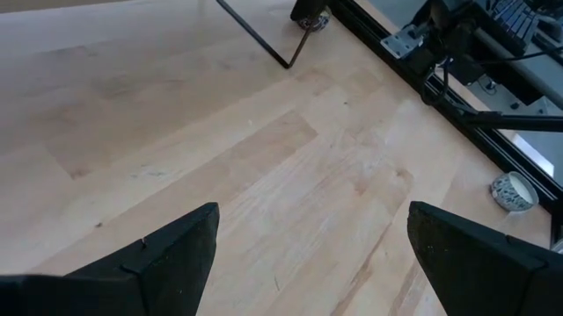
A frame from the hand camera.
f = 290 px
Please report the distance between the lens and the surface at column 446, row 261.
A. 8 cm B. 5 cm
Answer: A
quick q: the surface at column 359, row 243 under 80 cm from the cam?
A. No B. Yes
Answer: B
Please compute the straight-line distance between the surface at column 446, row 261 and the surface at column 410, row 78.
A. 53 cm B. 28 cm C. 102 cm
Answer: A
is the surface at column 113, row 104 nearer to camera compared to the surface at column 176, row 42
A. Yes B. No
Answer: A
closest to cam between the surface at column 410, row 78 and the surface at column 166, row 127?
A. the surface at column 410, row 78 B. the surface at column 166, row 127
Answer: B
Please report the distance between the lens and the surface at column 263, row 158.
A. 32 cm B. 15 cm
Answer: A
For the log: distance between the surface at column 359, row 243 and the surface at column 176, row 42?
A. 33 cm B. 57 cm C. 98 cm D. 19 cm
Answer: A
what is distance between the surface at column 113, row 104 and the surface at column 166, row 127
A. 4 cm B. 5 cm C. 8 cm D. 2 cm
Answer: B
